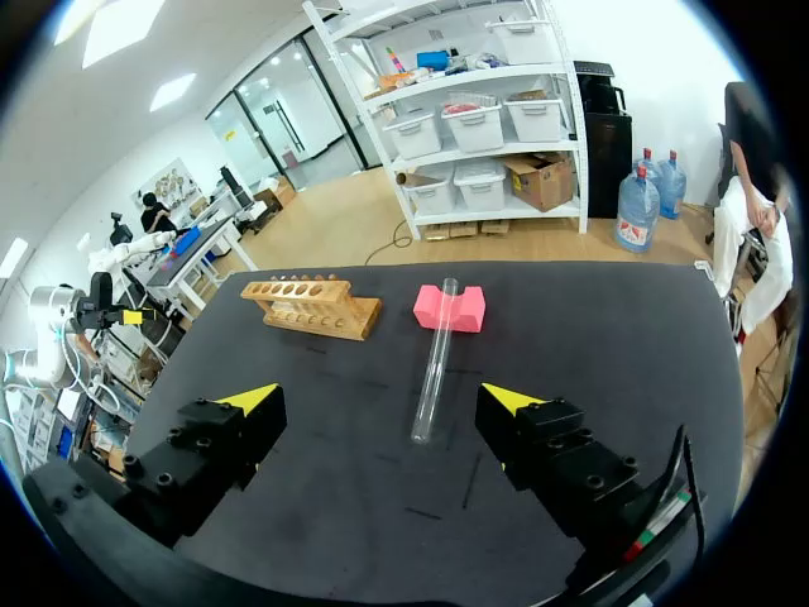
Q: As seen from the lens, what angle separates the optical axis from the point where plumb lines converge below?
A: 45°.
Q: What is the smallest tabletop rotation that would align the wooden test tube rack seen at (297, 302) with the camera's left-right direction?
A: 19°.
